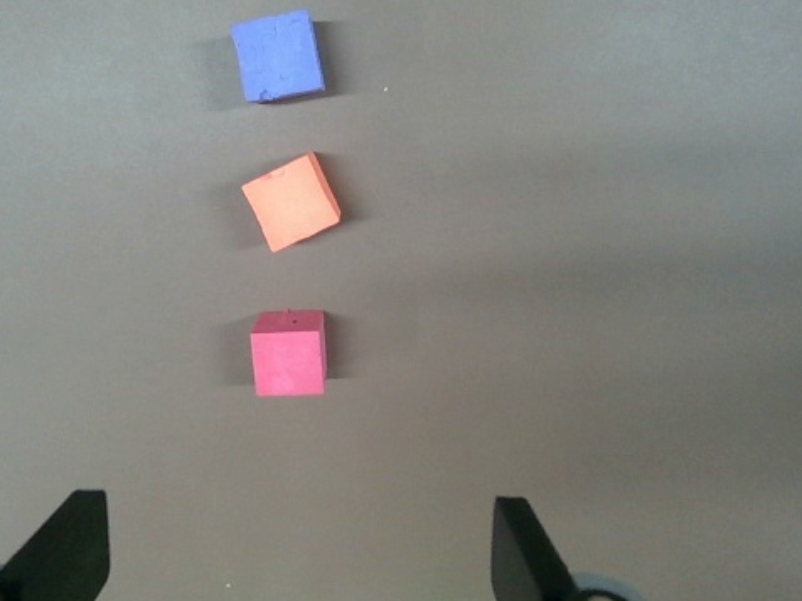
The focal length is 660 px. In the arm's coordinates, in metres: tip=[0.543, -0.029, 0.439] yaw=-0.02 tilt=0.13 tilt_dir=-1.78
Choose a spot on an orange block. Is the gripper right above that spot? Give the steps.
Orange block: at (294, 202)
Going straight down, the gripper lands at: (342, 249)
Gap right in the picture ~ -0.039 m
Gap up in the picture ~ 0.047 m
Picture right, in the arm's axes = (cos(yaw), sin(yaw)) = (cos(-0.02), sin(-0.02)) = (1.000, -0.020)
Picture up, in the arm's axes = (-sin(yaw), cos(yaw)) = (0.020, 1.000)
Move = gap right * picture right + gap up * picture up = -0.039 * (1.000, -0.020) + 0.047 * (0.020, 1.000) = (-0.038, 0.048) m
New position = tip + move = (0.543, -0.029) + (-0.038, 0.048) = (0.505, 0.019) m
Length of the move = sqrt((-0.038)**2 + 0.048**2) = 0.061 m
Lined up (within 0.02 m)? 0.061 >= 0.02, so no
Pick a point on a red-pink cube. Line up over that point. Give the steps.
Red-pink cube: at (287, 337)
Going straight down, the gripper lands at: (342, 249)
Gap right in the picture ~ -0.048 m
Gap up in the picture ~ -0.068 m
Picture right, in the arm's axes = (cos(yaw), sin(yaw)) = (cos(-0.02), sin(-0.02)) = (1.000, -0.020)
Picture up, in the arm's axes = (-sin(yaw), cos(yaw)) = (0.020, 1.000)
Move = gap right * picture right + gap up * picture up = -0.048 * (1.000, -0.020) + (-0.068) * (0.020, 1.000) = (-0.049, -0.067) m
New position = tip + move = (0.543, -0.029) + (-0.049, -0.067) = (0.494, -0.096) m
Length of the move = sqrt((-0.049)**2 + (-0.067)**2) = 0.083 m
Lined up already (within 0.02 m)? 0.083 >= 0.02, so no
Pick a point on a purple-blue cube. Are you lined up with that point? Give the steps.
Purple-blue cube: at (275, 44)
Going straight down, the gripper lands at: (342, 249)
Gap right in the picture ~ -0.047 m
Gap up in the picture ~ 0.171 m
Picture right, in the arm's axes = (cos(yaw), sin(yaw)) = (cos(-0.02), sin(-0.02)) = (1.000, -0.020)
Picture up, in the arm's axes = (-sin(yaw), cos(yaw)) = (0.020, 1.000)
Move = gap right * picture right + gap up * picture up = -0.047 * (1.000, -0.020) + 0.171 * (0.020, 1.000) = (-0.044, 0.172) m
New position = tip + move = (0.543, -0.029) + (-0.044, 0.172) = (0.499, 0.143) m
Length of the move = sqrt((-0.044)**2 + 0.172**2) = 0.178 m
Lined up (within 0.02 m)? 0.178 >= 0.02, so no
